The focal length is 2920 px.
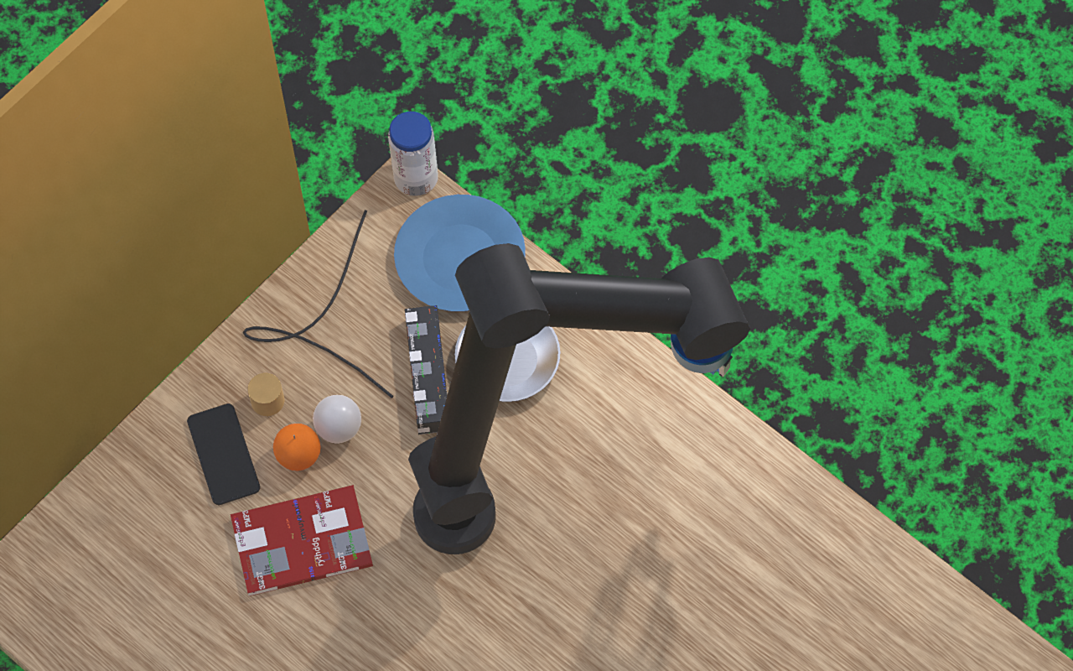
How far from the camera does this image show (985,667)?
3983mm

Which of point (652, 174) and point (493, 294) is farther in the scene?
point (652, 174)

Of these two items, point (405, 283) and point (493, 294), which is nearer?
point (493, 294)

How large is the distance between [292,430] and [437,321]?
0.880ft

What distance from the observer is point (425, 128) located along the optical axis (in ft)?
13.765

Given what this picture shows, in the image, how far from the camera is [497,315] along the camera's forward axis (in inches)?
137.14

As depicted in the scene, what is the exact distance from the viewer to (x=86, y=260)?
174.69 inches

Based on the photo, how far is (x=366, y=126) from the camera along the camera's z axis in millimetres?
5143

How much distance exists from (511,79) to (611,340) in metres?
1.086

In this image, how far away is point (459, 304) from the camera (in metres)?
4.218

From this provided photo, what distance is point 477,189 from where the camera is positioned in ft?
16.679

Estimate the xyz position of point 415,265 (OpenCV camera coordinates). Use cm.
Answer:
(-17.6, -10.2, 425.6)

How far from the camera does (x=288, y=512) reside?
4.089 m

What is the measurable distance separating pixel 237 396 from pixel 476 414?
56.8cm

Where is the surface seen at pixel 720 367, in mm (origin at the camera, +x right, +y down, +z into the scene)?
(242, 42, 3839)

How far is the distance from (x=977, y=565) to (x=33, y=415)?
5.058 feet

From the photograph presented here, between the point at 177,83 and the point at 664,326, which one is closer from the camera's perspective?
the point at 664,326
